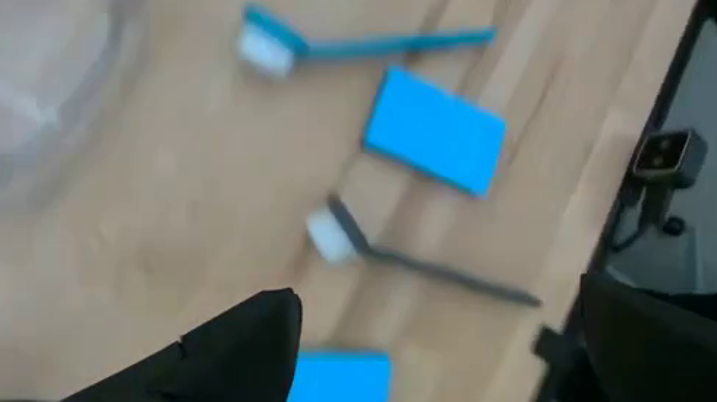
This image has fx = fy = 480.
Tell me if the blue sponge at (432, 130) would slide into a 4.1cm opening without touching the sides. No.
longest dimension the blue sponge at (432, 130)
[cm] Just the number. 10.5
